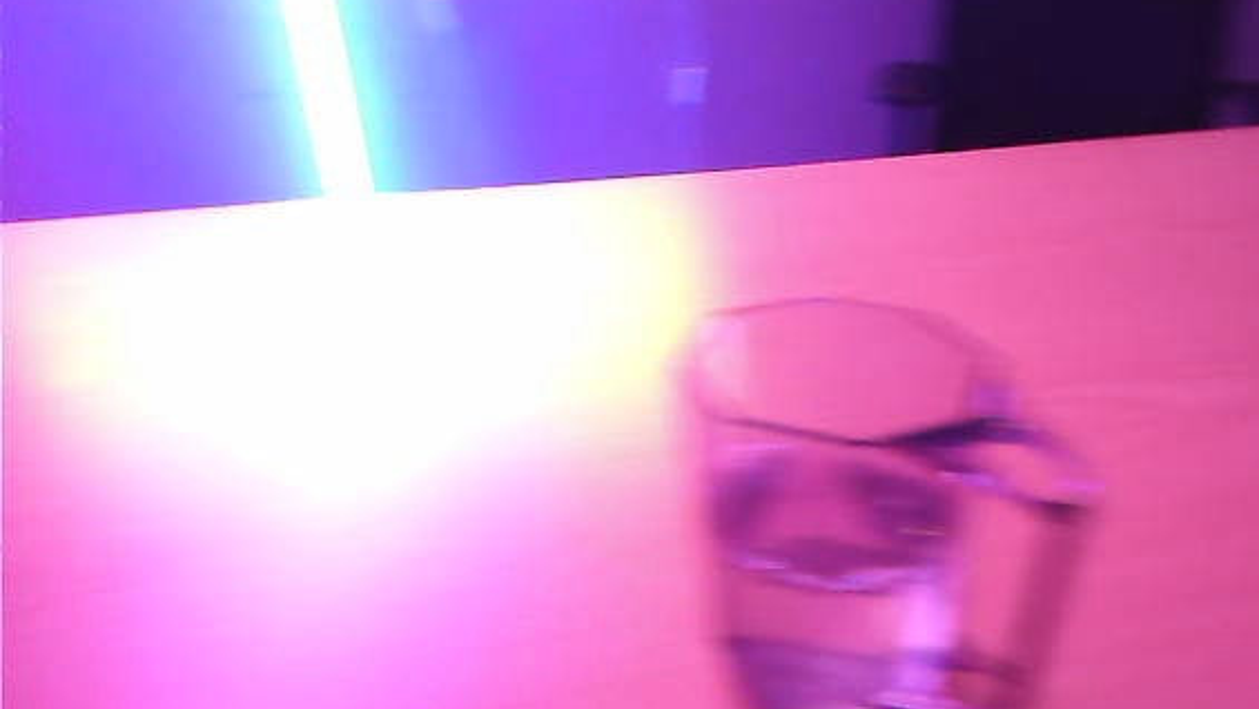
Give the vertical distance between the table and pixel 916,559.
66 mm
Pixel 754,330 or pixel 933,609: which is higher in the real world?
Pixel 754,330
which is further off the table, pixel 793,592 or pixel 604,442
Pixel 793,592
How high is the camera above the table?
220 mm
